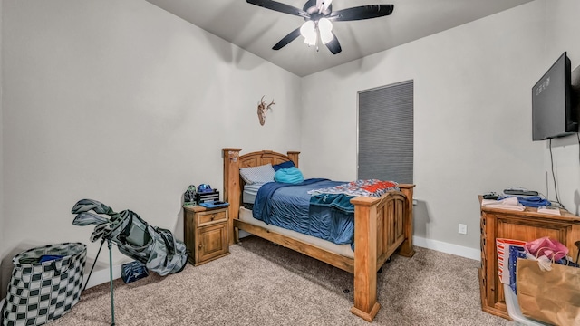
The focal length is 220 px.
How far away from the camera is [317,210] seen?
7.10ft

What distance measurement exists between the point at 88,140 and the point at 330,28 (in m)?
2.53

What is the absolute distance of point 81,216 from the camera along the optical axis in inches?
59.6

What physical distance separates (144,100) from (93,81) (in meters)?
0.43

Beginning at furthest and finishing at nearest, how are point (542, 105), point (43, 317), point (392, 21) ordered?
point (392, 21) > point (542, 105) > point (43, 317)

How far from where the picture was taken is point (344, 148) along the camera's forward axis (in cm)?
393

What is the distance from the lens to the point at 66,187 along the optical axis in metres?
1.99

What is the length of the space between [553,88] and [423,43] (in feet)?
5.86

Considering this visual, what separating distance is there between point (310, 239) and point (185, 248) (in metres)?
1.43

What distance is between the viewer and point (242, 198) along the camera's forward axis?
3.31 m

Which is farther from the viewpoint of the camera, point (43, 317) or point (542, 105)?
point (542, 105)

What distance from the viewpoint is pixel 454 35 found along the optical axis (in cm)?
283

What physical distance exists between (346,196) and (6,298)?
2.65 metres

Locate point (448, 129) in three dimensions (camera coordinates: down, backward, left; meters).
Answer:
(-0.45, -2.90, -2.08)

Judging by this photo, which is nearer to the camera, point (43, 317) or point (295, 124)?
point (43, 317)

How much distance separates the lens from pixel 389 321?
5.46 ft

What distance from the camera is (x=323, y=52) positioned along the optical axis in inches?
138

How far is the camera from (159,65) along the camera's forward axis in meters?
2.58

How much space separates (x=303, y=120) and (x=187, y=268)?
3.23m

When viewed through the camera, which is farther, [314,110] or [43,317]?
[314,110]

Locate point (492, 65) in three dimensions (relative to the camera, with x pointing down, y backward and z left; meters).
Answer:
(-1.15, -2.60, -2.39)

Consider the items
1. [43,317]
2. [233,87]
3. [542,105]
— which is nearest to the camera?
[43,317]

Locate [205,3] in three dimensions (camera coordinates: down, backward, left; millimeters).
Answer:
(-1795, -2475, 951)
